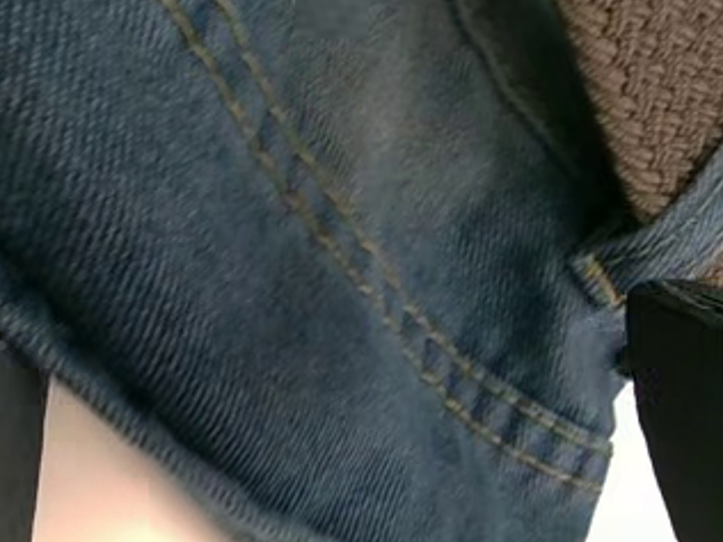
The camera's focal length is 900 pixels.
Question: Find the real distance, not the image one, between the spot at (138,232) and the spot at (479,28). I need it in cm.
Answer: 7.3

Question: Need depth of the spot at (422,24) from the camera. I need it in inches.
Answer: 5.1

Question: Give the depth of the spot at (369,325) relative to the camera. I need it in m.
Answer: 0.119

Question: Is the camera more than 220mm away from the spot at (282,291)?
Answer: nope

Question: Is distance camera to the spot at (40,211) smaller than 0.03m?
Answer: nope

